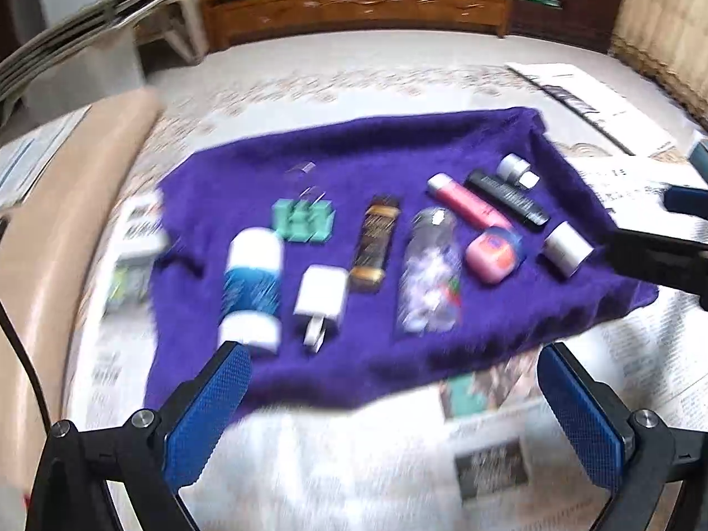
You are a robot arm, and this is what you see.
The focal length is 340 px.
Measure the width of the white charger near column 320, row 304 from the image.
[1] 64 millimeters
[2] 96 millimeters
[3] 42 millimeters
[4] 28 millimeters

4

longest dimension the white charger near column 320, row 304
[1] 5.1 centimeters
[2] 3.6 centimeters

1

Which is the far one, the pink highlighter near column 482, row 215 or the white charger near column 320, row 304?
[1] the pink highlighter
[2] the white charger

1

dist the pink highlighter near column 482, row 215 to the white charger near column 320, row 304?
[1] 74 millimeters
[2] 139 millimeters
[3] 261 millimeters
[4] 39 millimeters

2

